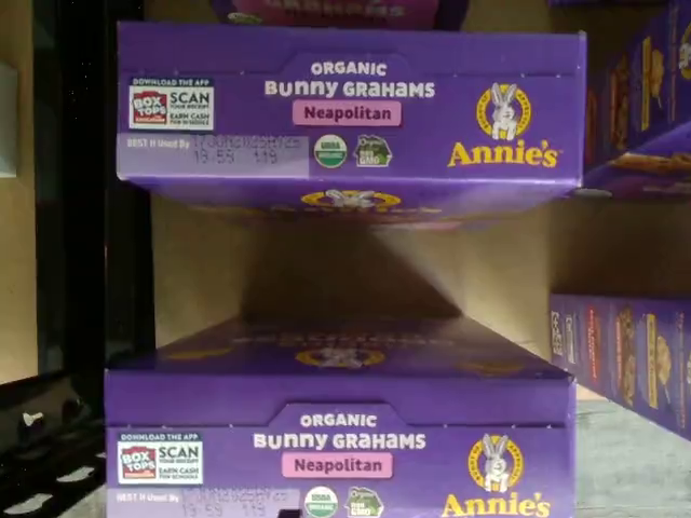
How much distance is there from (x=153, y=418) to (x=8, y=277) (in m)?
0.262

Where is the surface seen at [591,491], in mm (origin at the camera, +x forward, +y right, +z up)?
(451, 163, -152)

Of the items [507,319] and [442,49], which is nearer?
[442,49]

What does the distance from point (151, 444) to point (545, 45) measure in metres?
0.161

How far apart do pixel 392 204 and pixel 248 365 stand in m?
0.076

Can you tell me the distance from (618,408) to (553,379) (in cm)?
29.9

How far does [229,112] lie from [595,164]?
0.186 m

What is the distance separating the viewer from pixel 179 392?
0.190 metres

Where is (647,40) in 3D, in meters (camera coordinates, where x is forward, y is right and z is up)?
(0.245, 0.109, 0.086)

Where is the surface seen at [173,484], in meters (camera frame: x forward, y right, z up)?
(0.189, -0.053, -0.062)

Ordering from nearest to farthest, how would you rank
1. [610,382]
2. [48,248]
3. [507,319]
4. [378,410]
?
[378,410]
[610,382]
[48,248]
[507,319]

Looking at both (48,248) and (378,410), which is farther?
(48,248)

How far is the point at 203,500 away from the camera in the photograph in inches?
7.46

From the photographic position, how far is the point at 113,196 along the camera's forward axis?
1.125 feet

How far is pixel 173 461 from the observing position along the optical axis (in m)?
0.189

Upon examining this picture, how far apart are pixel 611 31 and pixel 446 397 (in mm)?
291

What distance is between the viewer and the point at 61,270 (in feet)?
1.086

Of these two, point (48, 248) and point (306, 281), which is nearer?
point (48, 248)

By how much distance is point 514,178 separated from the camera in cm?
19.0

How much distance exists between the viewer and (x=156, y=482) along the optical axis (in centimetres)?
19.0

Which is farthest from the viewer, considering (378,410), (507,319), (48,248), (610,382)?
(507,319)

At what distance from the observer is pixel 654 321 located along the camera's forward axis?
24.0 centimetres

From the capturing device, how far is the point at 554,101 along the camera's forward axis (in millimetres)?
188
